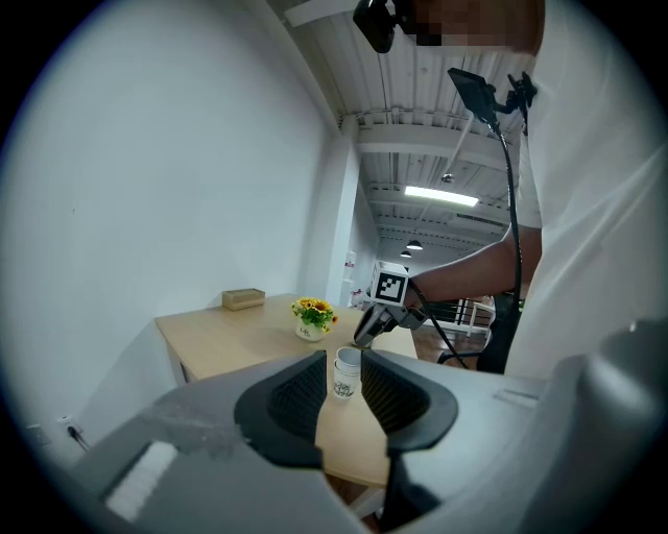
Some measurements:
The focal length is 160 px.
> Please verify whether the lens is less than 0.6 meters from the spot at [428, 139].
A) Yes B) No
B)
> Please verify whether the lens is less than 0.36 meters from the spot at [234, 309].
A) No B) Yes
A)
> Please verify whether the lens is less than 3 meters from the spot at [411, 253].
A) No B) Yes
A)
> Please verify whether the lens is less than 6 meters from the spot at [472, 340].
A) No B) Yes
B)
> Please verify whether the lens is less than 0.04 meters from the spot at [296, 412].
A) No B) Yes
A)
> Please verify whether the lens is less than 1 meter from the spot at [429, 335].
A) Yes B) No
B)
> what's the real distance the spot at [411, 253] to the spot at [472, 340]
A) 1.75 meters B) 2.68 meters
B)
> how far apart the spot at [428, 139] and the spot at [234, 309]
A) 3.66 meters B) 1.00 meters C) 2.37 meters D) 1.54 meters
C)
